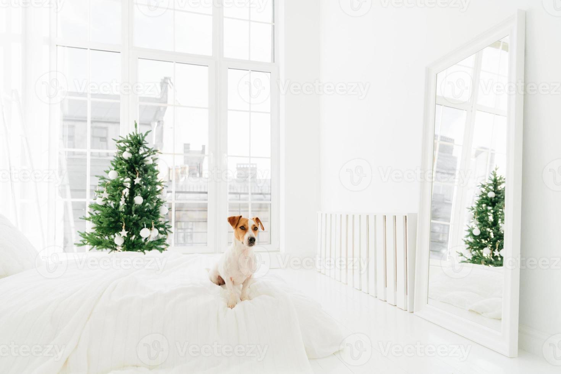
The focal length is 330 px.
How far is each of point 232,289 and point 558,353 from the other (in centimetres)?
163

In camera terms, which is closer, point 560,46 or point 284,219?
point 560,46

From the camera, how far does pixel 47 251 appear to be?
363 centimetres

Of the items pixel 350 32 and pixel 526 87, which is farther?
pixel 350 32

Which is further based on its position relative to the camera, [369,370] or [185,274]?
[185,274]

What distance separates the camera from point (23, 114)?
3617 millimetres

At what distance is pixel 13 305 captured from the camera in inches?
55.6

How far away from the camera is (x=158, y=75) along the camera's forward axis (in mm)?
4312

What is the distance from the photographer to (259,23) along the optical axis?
4766 mm

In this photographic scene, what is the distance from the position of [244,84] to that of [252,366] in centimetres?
389

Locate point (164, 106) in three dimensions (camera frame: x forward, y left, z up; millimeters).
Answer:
(4301, 1489, 1038)

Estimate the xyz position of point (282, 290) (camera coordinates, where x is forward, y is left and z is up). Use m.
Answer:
(1.76, -0.01, -0.54)

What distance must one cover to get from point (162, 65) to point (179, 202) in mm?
1795

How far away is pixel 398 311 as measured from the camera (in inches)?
100

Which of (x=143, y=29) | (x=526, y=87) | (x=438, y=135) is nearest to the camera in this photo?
(x=526, y=87)

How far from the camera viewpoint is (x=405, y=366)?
5.36 ft

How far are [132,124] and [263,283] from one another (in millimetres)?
3210

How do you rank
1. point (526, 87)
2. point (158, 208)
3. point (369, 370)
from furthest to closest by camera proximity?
point (158, 208) → point (526, 87) → point (369, 370)

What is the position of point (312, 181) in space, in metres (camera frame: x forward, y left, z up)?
(4.62, -0.45, 0.07)

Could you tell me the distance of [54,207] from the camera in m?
3.81

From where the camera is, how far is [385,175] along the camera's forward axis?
3135 mm

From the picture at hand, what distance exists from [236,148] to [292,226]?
131 cm

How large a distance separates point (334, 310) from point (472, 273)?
3.23 ft
